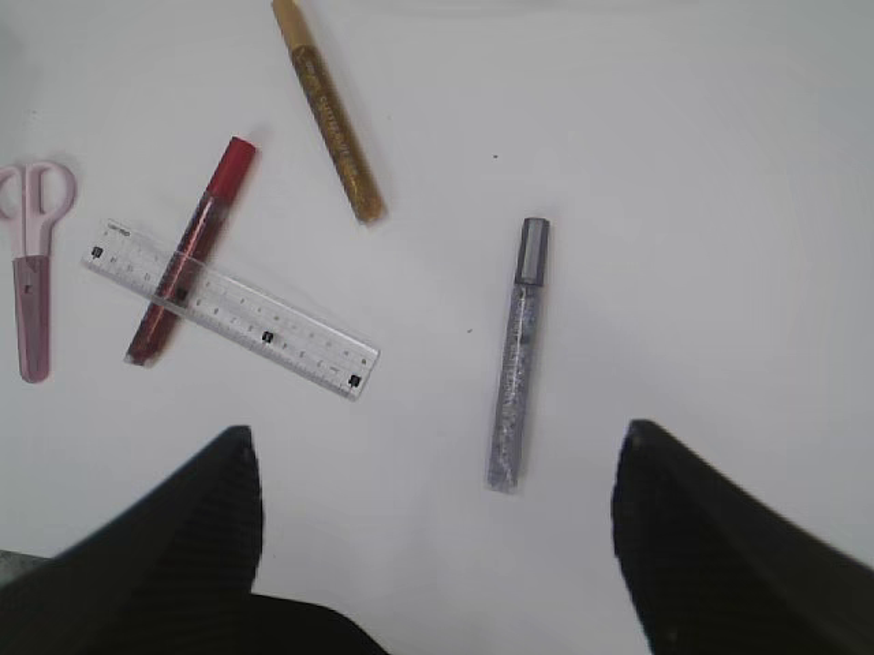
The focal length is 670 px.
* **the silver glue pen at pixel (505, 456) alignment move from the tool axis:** 1.4 inches to the right / 4.7 inches down
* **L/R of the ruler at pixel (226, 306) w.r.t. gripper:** left
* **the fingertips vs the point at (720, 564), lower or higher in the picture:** higher
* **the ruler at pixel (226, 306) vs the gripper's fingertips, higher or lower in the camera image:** higher
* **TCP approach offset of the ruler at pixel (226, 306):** 8.5 inches
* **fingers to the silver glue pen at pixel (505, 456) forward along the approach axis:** 5.9 inches
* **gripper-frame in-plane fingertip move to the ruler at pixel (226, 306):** 4.0 inches to the left / 2.8 inches down
